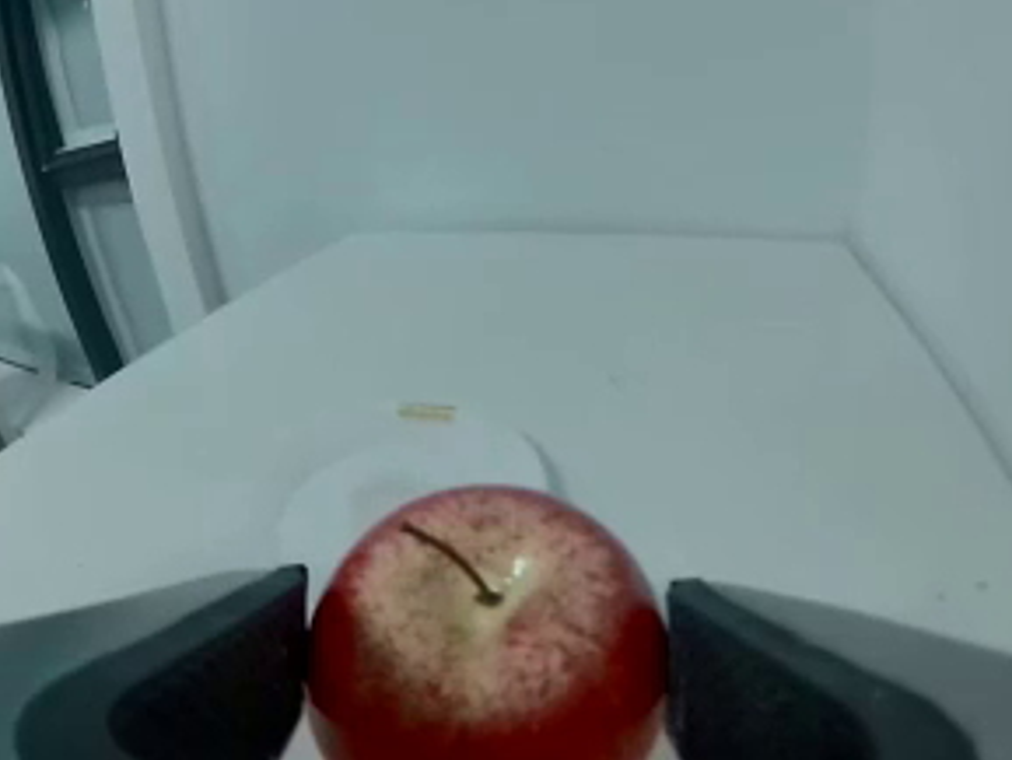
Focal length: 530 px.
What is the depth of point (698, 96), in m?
0.497
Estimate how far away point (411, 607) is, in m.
0.075
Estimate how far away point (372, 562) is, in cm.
8.3
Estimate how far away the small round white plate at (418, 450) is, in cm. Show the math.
Actual size ≈ 12.8 cm
Edges: (281, 538), (507, 427)
Apparent size = √((507 - 281)² + (538 - 427)²) = 252 px
Distance from the camera = focal length × actual size / apparent size = 530 × 12.8 / 252 = 26.9 cm
